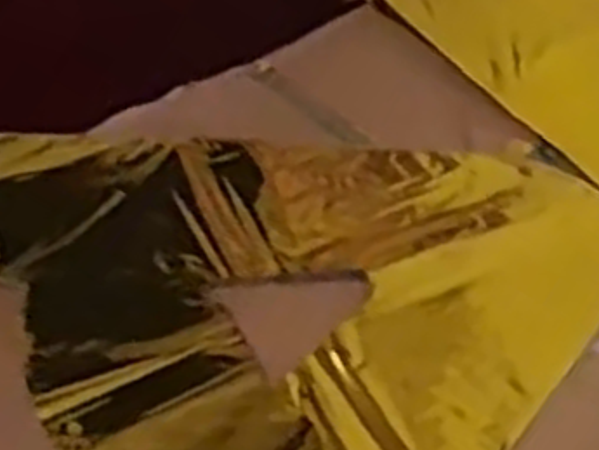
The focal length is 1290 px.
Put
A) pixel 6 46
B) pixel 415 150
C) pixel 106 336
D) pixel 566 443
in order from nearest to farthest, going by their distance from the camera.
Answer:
pixel 566 443, pixel 106 336, pixel 415 150, pixel 6 46

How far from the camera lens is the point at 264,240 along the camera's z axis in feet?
2.093

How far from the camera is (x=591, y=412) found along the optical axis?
1.821 feet

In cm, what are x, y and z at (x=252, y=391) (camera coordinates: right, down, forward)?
(-2.0, 7.4, 57.7)

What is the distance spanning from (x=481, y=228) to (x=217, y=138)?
6.42 inches

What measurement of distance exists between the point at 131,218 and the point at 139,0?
1.661 feet

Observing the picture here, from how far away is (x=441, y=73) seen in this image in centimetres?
74.4

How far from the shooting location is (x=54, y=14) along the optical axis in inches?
41.23

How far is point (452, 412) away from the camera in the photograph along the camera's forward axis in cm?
55.8

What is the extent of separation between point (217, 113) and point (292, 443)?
0.242 meters

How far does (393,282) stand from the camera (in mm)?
614

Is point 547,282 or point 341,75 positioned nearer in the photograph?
point 547,282

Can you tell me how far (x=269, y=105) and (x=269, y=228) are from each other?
11.4 cm

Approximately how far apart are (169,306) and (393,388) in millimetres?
117

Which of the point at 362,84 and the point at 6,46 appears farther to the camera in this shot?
the point at 6,46

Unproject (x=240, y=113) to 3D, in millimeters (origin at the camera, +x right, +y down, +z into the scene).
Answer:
(-33, -63, 732)

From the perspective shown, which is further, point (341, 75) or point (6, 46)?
point (6, 46)

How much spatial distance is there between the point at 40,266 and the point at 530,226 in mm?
242

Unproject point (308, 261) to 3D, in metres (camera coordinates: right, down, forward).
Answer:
(0.004, 0.018, 0.631)

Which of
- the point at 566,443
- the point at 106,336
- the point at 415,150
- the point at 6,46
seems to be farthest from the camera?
the point at 6,46

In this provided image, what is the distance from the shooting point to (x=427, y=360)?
0.581 metres

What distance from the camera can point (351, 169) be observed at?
67.5 cm

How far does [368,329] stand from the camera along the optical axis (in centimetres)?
59.6
